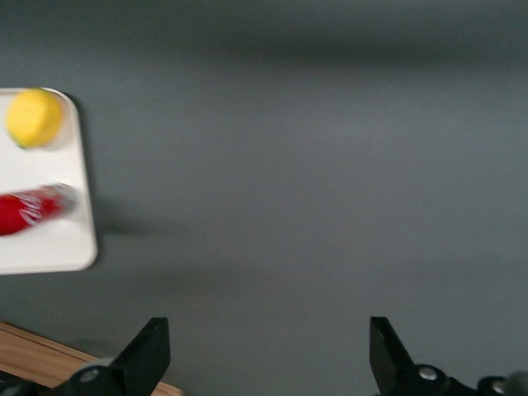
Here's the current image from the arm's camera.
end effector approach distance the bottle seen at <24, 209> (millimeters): 246
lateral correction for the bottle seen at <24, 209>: left
